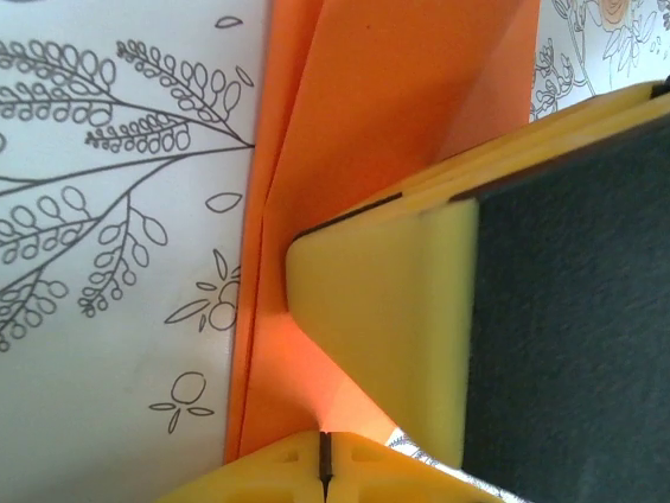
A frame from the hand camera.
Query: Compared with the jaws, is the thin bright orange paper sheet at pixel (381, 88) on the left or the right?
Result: Right.
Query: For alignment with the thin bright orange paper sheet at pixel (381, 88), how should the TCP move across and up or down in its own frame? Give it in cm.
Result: Move the gripper 1.1 centimeters right and 6.7 centimeters up.
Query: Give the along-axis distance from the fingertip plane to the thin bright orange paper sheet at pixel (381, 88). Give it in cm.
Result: Still 2.8 centimeters.
